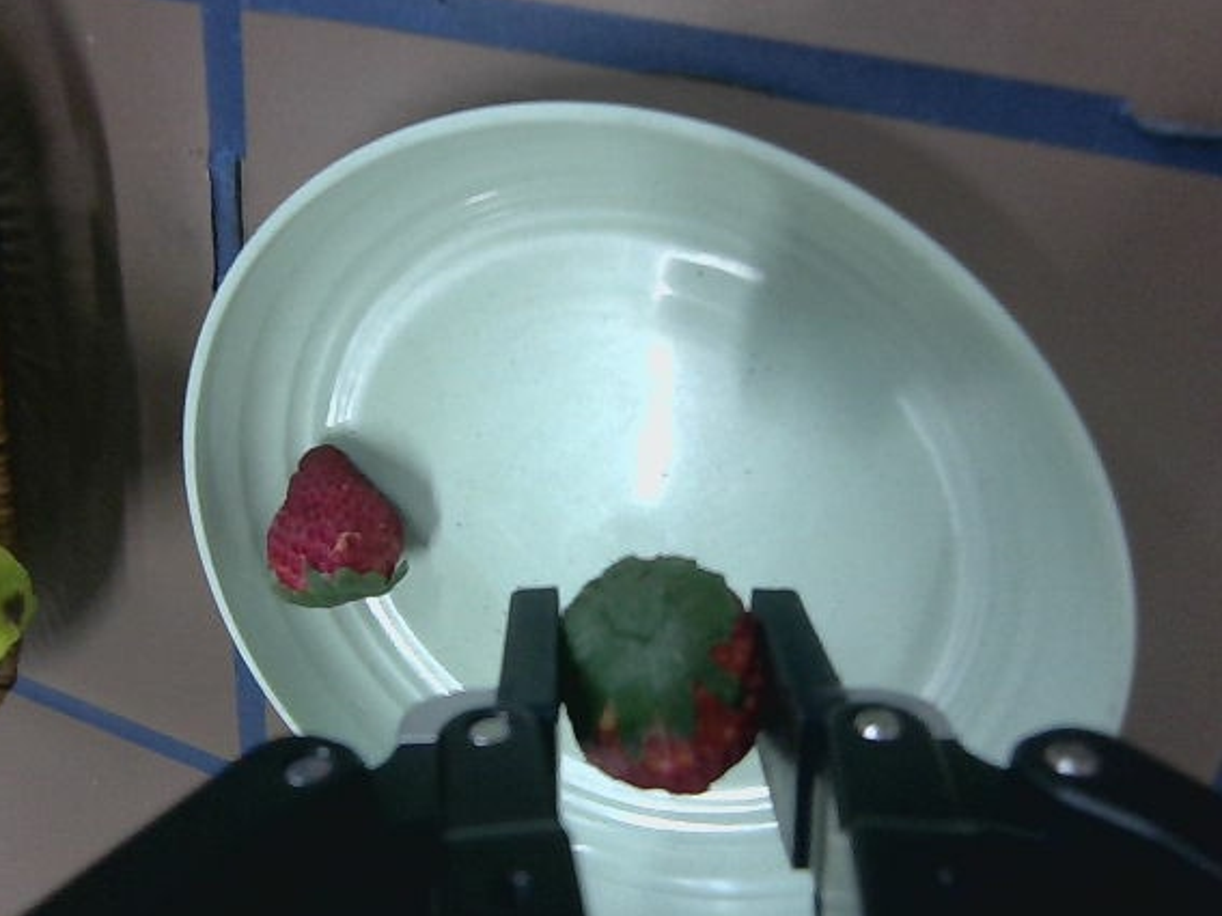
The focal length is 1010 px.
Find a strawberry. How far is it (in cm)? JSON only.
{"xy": [660, 669], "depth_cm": 12.8}
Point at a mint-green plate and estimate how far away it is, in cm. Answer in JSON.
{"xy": [893, 427], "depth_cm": 18.8}
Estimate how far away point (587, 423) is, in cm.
21.3
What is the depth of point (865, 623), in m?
0.208
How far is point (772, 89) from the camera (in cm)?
18.0
